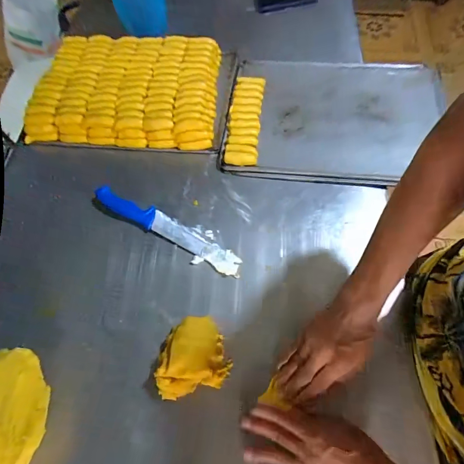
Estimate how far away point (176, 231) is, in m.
0.586
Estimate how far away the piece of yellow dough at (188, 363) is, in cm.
48.3
